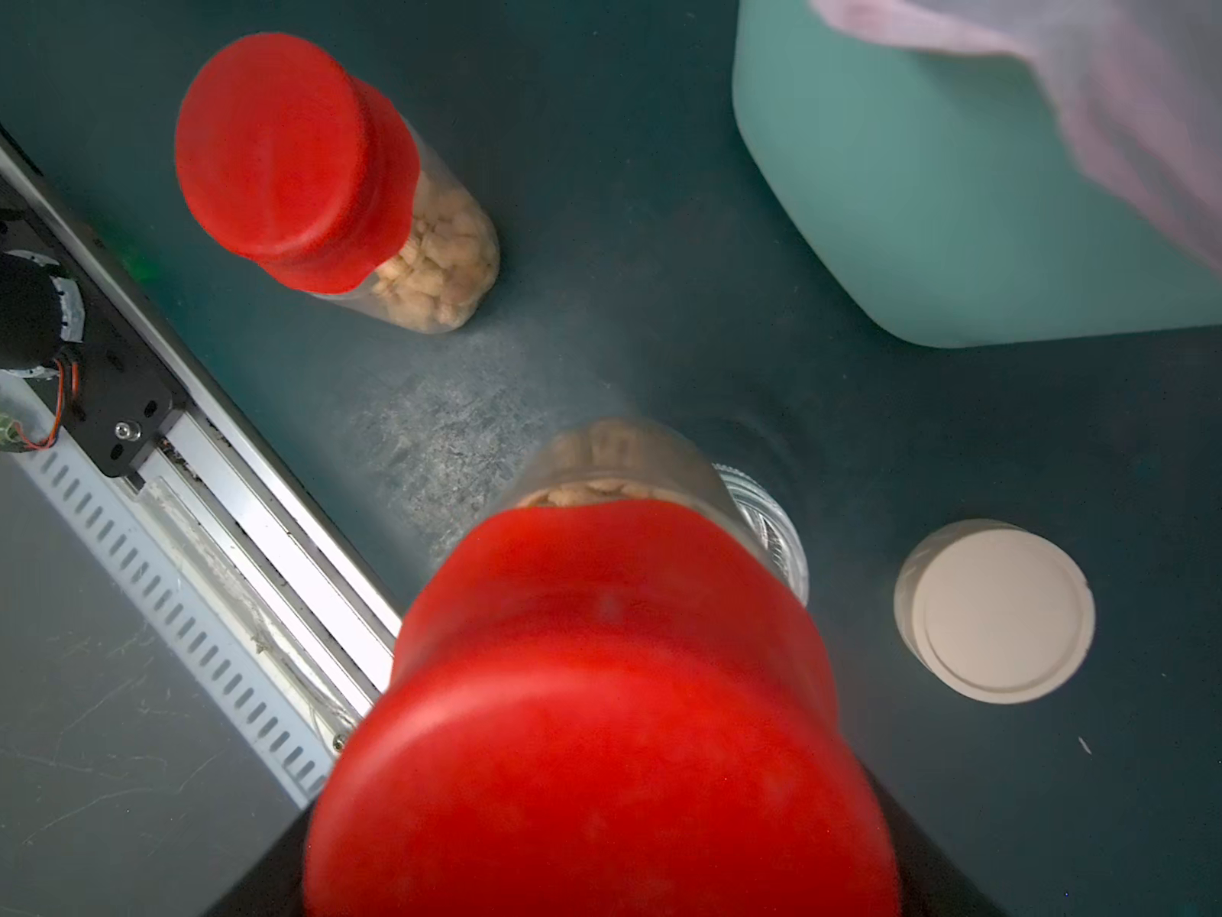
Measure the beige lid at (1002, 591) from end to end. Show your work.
Actual size ≈ 7.7 cm
Edges: (962, 692), (1026, 532)
Size in the image = √((1026 − 962)² + (692 − 532)²) = 172 px
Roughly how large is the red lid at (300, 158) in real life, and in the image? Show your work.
Actual size ≈ 6.3 cm
Edges: (231, 251), (359, 81)
Size in the image = √((359 − 231)² + (251 − 81)²) = 213 px
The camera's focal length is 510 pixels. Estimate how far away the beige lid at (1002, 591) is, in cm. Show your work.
Depth = focal length × actual size ÷ size in the image = 510 × 7.7 ÷ 172 = 22.8 cm
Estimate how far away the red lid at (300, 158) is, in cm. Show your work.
Depth = focal length × actual size ÷ size in the image = 510 × 6.3 ÷ 213 = 15.1 cm
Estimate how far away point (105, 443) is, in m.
0.305
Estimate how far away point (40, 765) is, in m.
0.340
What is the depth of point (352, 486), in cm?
30.5
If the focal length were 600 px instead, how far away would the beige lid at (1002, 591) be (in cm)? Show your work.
Depth = focal length × actual size ÷ size in the image = 600 × 7.7 ÷ 172 = 26.9 cm
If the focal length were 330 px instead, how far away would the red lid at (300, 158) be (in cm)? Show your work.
Depth = focal length × actual size ÷ size in the image = 330 × 6.3 ÷ 213 = 9.8 cm
